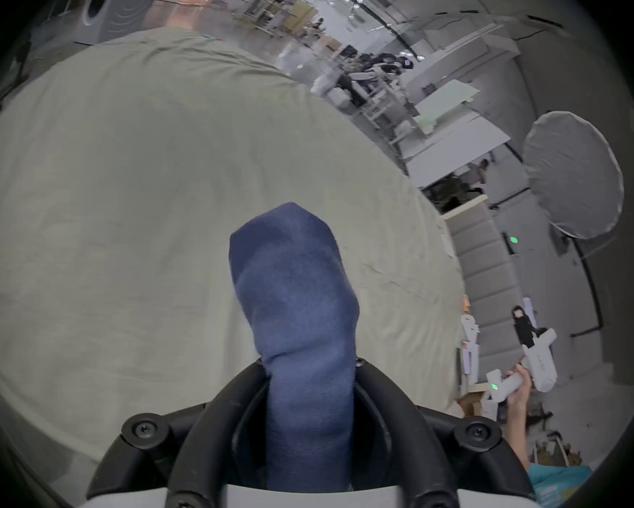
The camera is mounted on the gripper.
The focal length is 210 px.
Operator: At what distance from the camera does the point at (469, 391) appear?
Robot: The point at (469, 391) is at a depth of 0.671 metres.
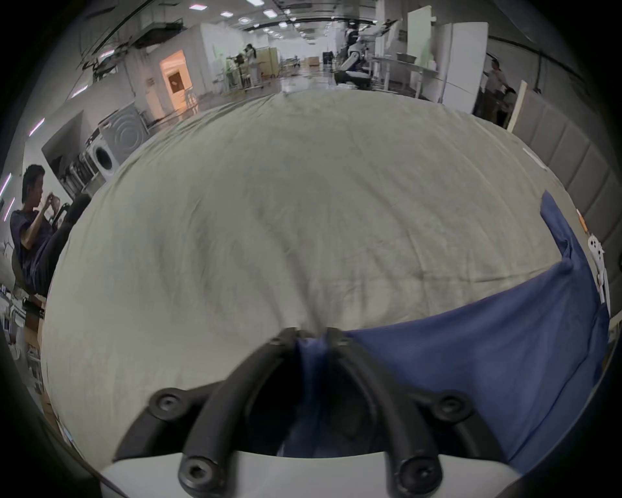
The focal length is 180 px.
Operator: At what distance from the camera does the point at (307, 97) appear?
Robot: The point at (307, 97) is at a depth of 0.441 metres.
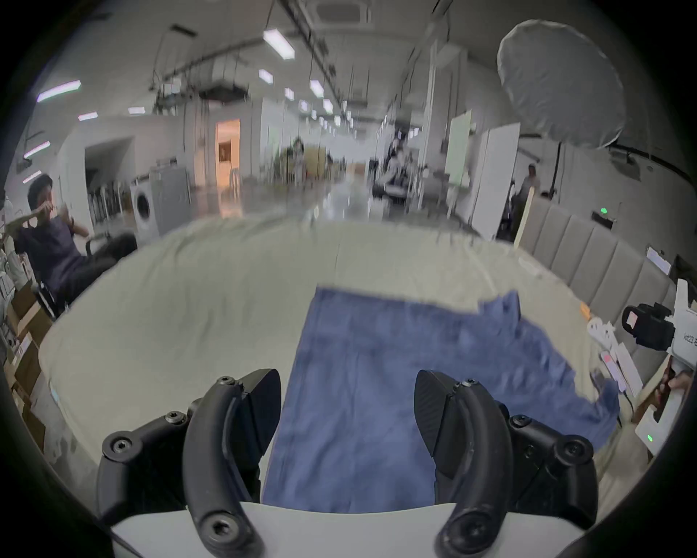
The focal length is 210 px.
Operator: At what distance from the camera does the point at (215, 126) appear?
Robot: The point at (215, 126) is at a depth of 4.806 metres.
